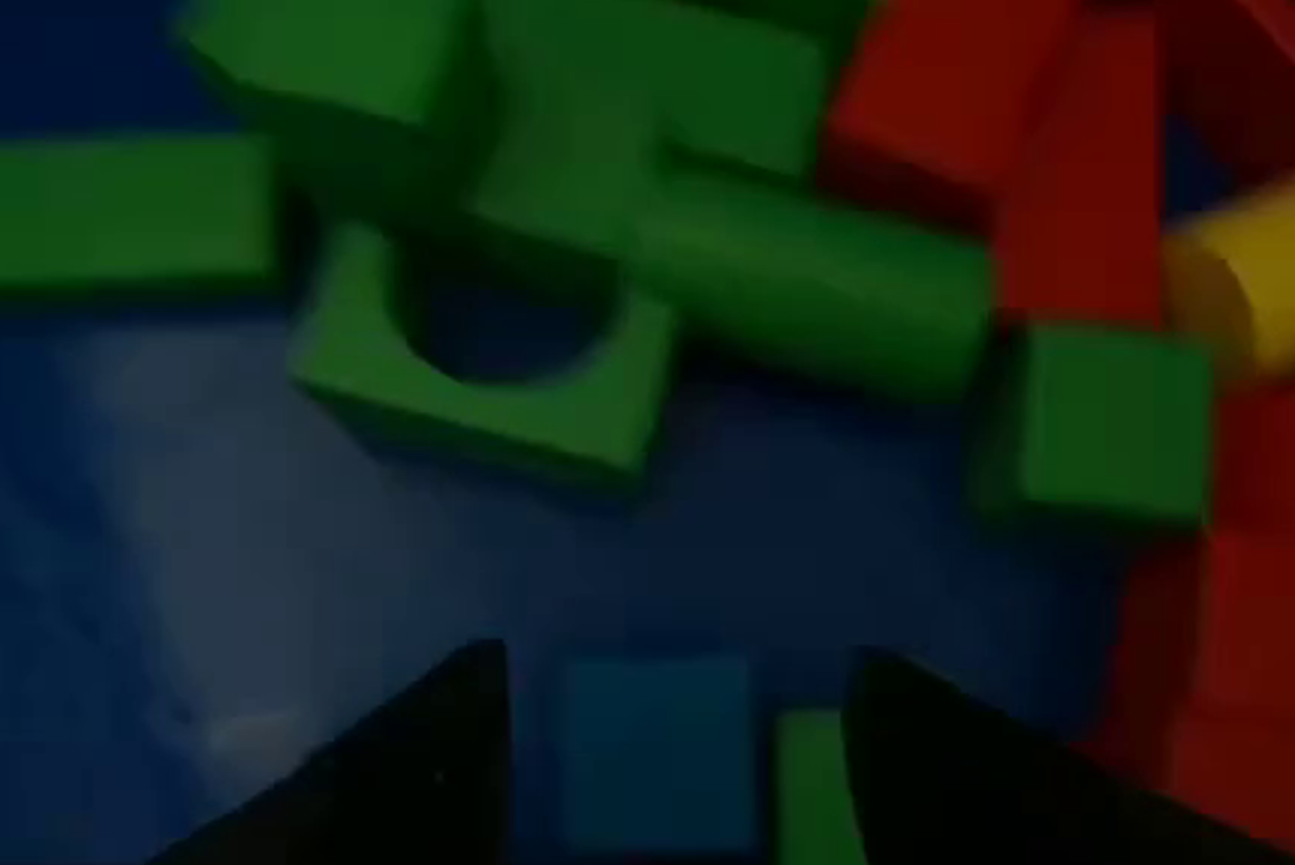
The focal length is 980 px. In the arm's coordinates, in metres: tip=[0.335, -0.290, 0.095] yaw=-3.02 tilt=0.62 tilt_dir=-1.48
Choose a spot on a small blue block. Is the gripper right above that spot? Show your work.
Small blue block: at (661, 745)
Where the gripper would land: (646, 708)
Error right in the picture ≈ 0.002 m
Error up in the picture ≈ -0.006 m
Picture right, in the arm's axes = (cos(yaw), sin(yaw)) = (cos(-3.02), sin(-3.02)) = (-0.993, -0.121)
Picture up, in the arm's axes = (-sin(yaw), cos(yaw)) = (0.121, -0.993)
Move = error right × picture right + error up × picture up = 0.002 × (-0.993, -0.121) + (-0.006) × (0.121, -0.993) = (-0.003, 0.006) m
Target = tip + move = (0.335, -0.290) + (-0.003, 0.006) = (0.332, -0.284) m
Distance to move = √((-0.003)² + 0.006²) = 0.007 m
Lined up (within 0.02 m)? 0.007 < 0.02, so yes
